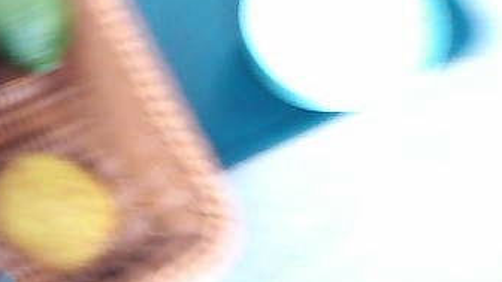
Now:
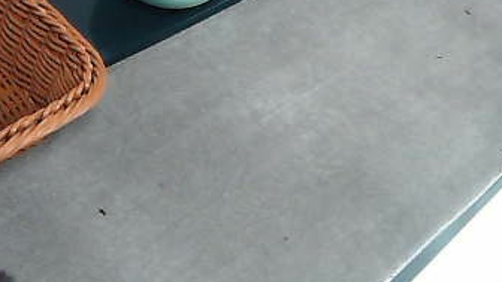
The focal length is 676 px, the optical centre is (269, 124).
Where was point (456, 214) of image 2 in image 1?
out of view
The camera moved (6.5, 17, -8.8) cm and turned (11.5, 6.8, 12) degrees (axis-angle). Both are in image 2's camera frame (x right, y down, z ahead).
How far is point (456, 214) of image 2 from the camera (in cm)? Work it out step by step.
In image 1: out of view, so can't triangulate
Depth ≈ 50.1 cm
